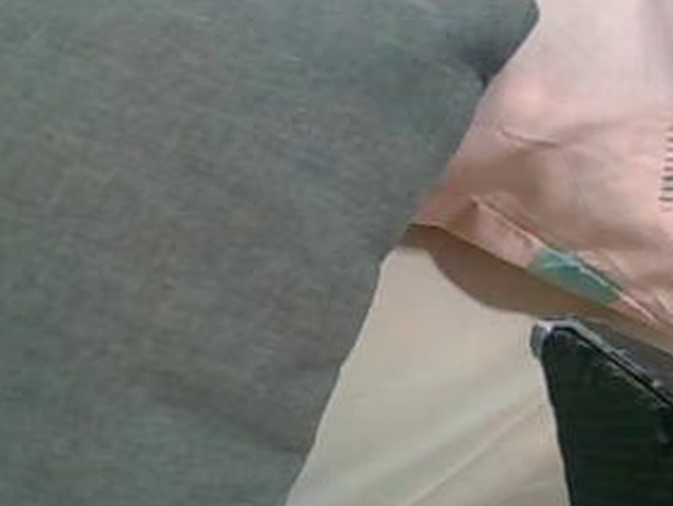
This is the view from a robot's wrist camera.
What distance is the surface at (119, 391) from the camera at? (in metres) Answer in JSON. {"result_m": 0.246}
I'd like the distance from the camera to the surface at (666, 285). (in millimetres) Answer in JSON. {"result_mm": 328}
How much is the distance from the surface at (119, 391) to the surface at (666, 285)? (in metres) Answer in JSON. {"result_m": 0.180}
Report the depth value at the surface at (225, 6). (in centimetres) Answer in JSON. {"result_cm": 25.7}
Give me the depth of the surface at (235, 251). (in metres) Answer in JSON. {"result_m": 0.248}
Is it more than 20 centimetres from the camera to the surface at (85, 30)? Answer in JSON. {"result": true}
